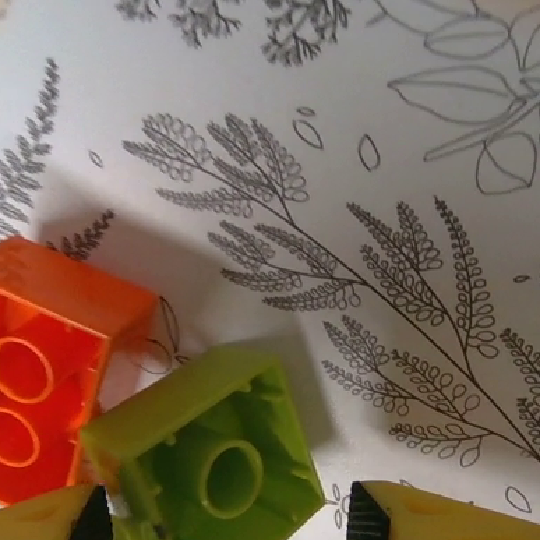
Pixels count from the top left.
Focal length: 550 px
If a cursor moved straight across the picture from left to right, would it pass the lime green lego at (205, 476) before the orange lego at (32, 370)? no
Suppose the robot spins its wrist half a turn around the camera's viewing axis. Would the lime green lego at (205, 476) then appear right or left of the orange lego at (32, 370)? left
With y pointing up, when moving the mouse from the orange lego at (32, 370) to the lime green lego at (205, 476), is the vertical offset positive or negative? negative
